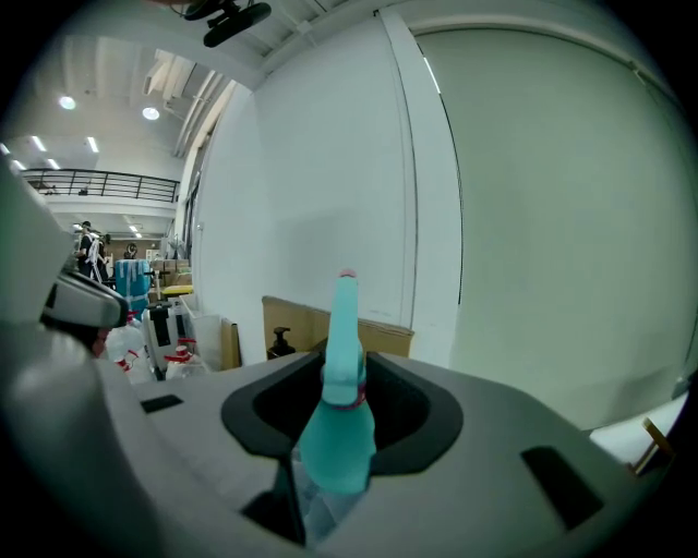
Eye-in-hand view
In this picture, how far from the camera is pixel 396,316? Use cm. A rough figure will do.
40 cm
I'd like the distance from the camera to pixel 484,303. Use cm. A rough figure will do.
31 cm
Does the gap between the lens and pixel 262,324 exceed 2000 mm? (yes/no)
no
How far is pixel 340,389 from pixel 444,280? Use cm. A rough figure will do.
33 cm
